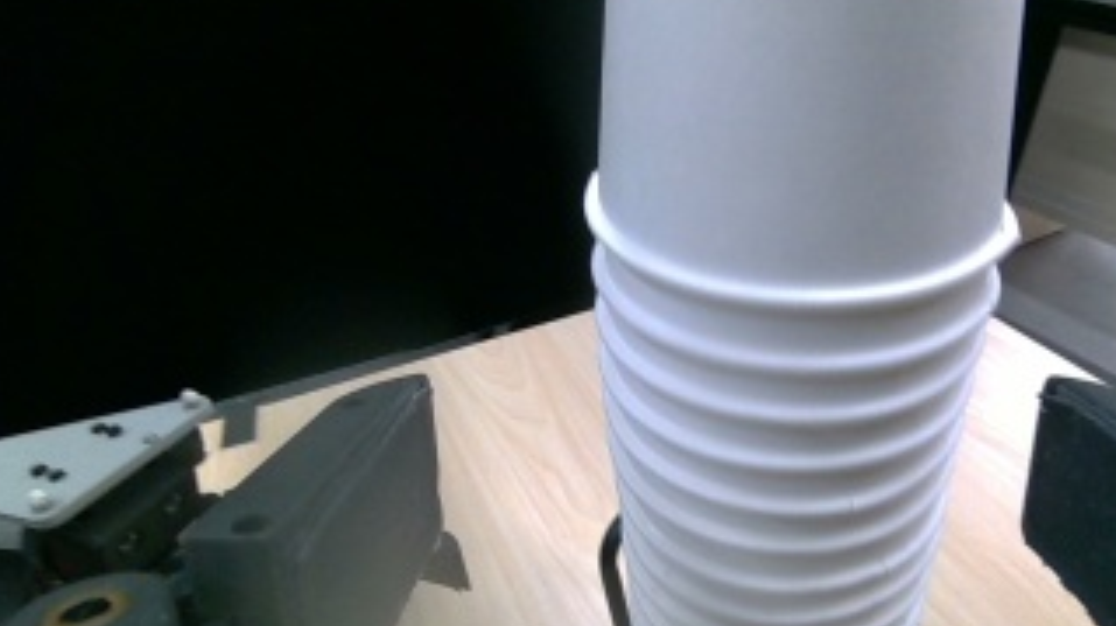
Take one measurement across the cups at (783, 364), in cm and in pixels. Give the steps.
Physical size ≈ 7.6 cm
Edge pixels: (604, 358), (971, 372)
Apparent size = √((971 - 604)² + (372 - 358)²) = 367 px
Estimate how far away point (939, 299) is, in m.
0.14
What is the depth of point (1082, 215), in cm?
153.2
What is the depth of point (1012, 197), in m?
1.66
